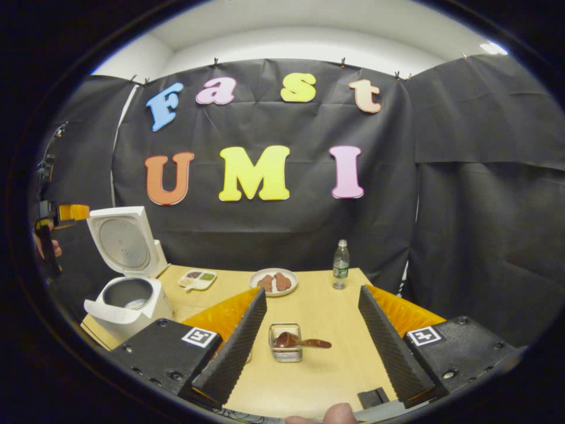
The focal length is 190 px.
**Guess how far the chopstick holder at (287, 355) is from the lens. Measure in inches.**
12.3 inches

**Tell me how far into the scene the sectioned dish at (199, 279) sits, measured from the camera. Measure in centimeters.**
75.5 centimeters

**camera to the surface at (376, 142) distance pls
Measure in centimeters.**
92.3 centimeters

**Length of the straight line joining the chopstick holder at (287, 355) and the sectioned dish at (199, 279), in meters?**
0.586 meters

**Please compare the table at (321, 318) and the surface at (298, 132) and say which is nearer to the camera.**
The table at (321, 318)

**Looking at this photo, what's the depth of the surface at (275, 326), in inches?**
18.5 inches

